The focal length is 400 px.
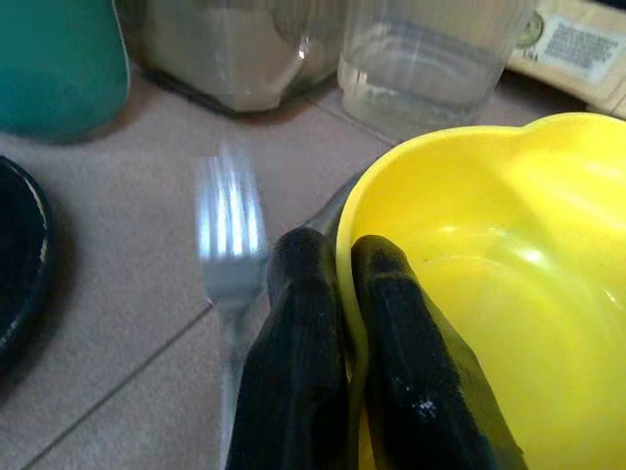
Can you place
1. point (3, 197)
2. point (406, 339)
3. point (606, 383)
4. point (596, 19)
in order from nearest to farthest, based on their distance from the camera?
1. point (406, 339)
2. point (606, 383)
3. point (3, 197)
4. point (596, 19)

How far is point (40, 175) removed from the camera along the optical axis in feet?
0.594

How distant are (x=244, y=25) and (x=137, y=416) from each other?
6.33 inches

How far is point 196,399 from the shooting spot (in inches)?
5.03

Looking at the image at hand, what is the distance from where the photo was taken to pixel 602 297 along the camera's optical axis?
13.9 cm

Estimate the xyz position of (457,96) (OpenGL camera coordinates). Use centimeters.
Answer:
(7.6, 7.3, -20.9)

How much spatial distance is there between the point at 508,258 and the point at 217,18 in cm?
15.9

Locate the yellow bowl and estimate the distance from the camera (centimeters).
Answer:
(489,265), 14.9 centimeters

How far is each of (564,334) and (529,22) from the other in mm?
171

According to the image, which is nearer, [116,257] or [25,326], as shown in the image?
[25,326]

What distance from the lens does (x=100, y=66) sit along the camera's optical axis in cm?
17.9

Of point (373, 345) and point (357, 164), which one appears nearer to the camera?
point (373, 345)

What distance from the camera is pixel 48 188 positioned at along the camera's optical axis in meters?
0.177

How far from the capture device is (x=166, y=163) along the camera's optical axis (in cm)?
19.4

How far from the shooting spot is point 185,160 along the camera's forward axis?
196 mm

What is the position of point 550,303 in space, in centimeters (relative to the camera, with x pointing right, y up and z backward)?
(8.6, -2.5, -14.3)

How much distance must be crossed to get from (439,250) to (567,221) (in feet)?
0.153

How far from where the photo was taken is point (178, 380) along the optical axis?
0.429ft
